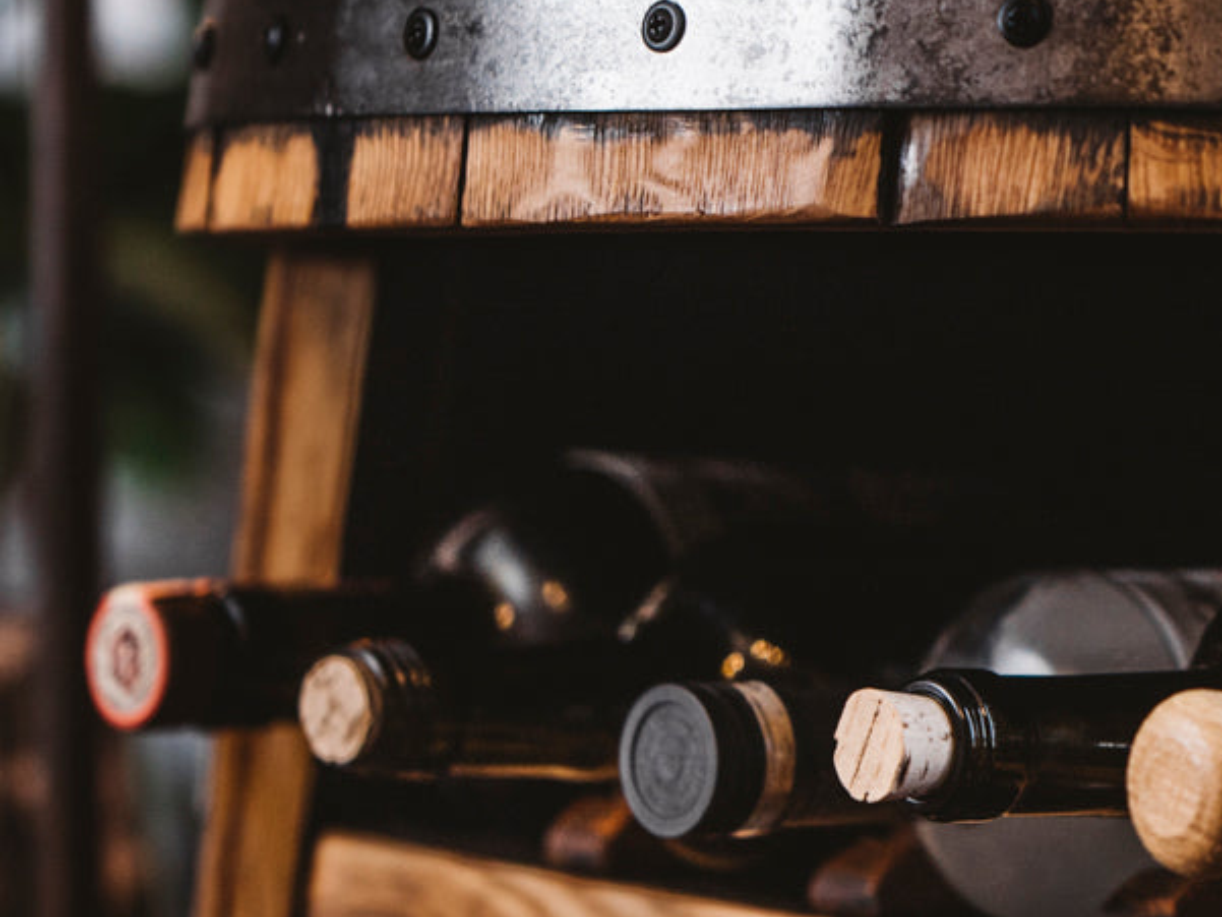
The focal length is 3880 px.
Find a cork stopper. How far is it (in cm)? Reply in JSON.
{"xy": [1212, 783], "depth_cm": 72.9}
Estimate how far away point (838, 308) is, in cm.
97.2
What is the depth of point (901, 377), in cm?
98.8
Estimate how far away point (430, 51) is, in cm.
83.3
